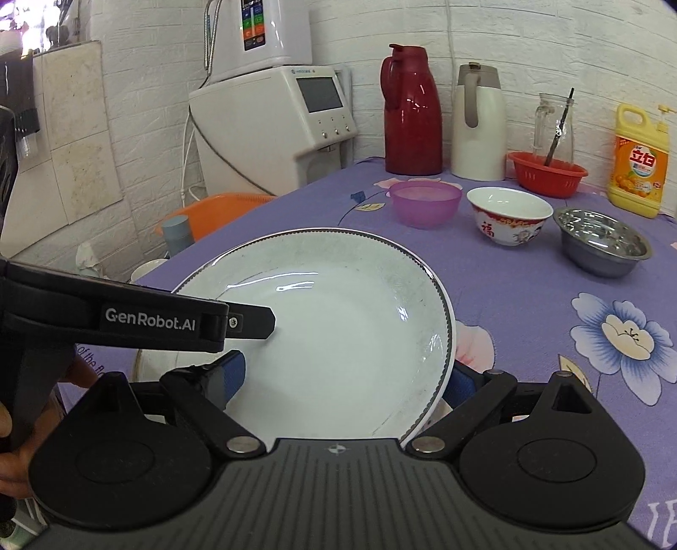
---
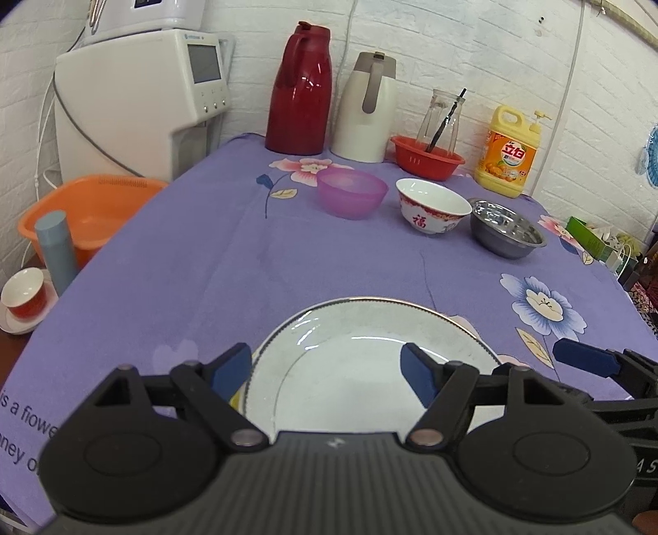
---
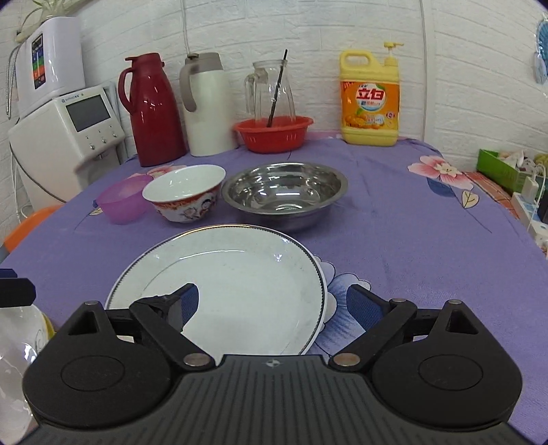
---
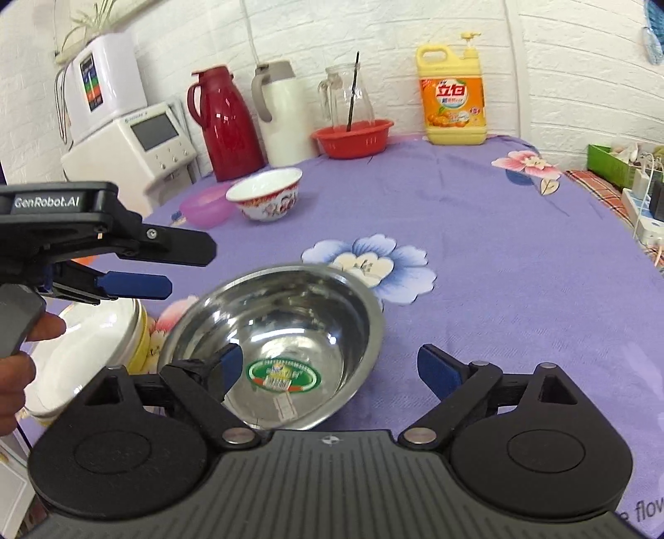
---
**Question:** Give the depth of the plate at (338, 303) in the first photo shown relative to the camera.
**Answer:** roughly 6.9 inches

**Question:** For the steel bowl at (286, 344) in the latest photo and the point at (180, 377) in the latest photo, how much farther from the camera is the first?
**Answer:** roughly 5.6 inches

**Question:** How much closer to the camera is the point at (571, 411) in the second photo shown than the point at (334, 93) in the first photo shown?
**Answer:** 27.3 inches

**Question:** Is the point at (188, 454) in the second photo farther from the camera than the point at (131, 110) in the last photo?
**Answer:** nope

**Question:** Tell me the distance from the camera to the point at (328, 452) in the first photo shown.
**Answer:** roughly 2.2 inches

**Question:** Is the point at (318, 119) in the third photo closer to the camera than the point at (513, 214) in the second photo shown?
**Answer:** nope

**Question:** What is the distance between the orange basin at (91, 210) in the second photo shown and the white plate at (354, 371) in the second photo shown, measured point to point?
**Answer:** roughly 29.7 inches

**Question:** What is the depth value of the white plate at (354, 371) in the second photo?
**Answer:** roughly 7.5 inches

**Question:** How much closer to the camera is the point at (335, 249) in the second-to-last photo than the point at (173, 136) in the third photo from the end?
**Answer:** 11.2 inches

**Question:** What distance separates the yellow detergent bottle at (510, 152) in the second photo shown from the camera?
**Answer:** roughly 26.0 inches

